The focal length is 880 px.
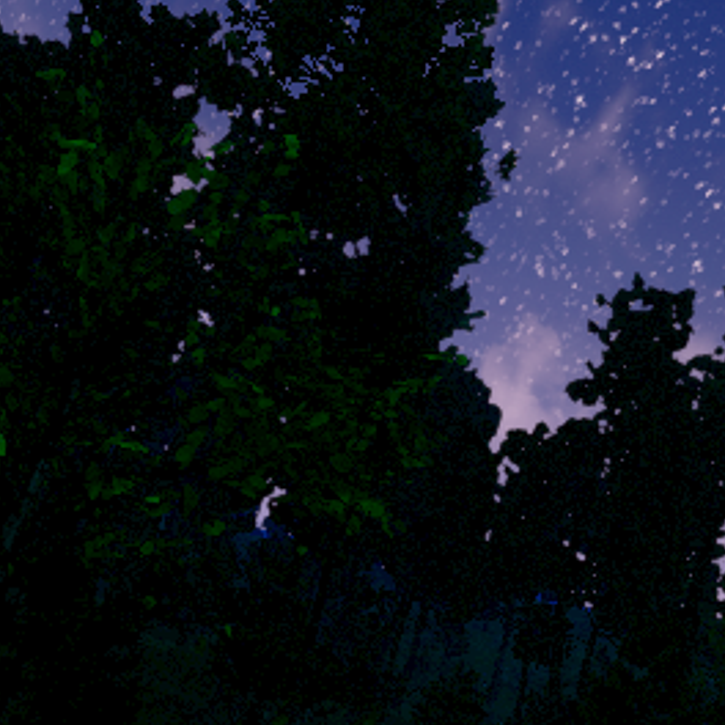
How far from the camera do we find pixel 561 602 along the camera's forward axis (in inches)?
2338

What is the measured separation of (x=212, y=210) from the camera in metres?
11.6

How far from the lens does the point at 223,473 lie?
34.1 ft

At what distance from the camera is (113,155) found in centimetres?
1486

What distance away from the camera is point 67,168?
11183 mm

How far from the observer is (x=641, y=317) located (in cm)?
6676

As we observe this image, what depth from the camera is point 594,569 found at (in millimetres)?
63736

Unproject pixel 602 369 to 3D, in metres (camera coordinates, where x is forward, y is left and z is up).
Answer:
(64.55, -16.61, -0.51)

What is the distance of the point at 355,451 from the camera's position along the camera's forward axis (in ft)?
36.9

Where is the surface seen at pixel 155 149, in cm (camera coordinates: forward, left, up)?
(1558, 381, 384)

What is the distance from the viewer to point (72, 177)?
1133 centimetres
